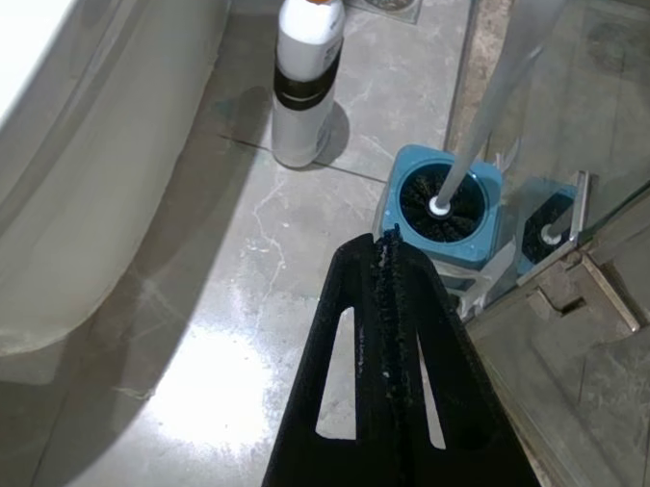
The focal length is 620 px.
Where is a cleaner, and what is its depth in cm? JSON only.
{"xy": [313, 12], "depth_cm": 52.0}
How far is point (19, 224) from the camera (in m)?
0.420
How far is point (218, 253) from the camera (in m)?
0.686
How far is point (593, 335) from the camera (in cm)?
39.2
